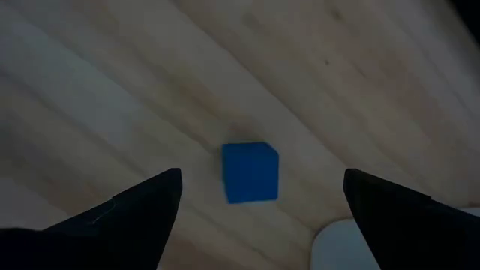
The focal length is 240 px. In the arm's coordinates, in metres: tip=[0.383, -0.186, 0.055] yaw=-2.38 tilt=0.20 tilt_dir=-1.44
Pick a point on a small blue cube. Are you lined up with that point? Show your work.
Small blue cube: at (250, 172)
Going straight down, the gripper lands at: (254, 158)
Offset right in the image ≈ -0.003 m
Offset up in the image ≈ -0.009 m
Image right, in the arm's axes = (cos(yaw), sin(yaw)) = (cos(-2.38), sin(-2.38)) = (-0.724, -0.690)
Image up, in the arm's axes = (-sin(yaw), cos(yaw)) = (0.690, -0.724)
Move = offset right × image right + offset up × image up = -0.003 × (-0.724, -0.690) + (-0.009) × (0.690, -0.724) = (-0.004, 0.009) m
Target = tip + move = (0.383, -0.186) + (-0.004, 0.009) = (0.379, -0.177) m
Length of the move = √((-0.004)² + 0.009²) = 0.010 m
Lined up (within 0.02 m)? 0.010 < 0.02, so yes
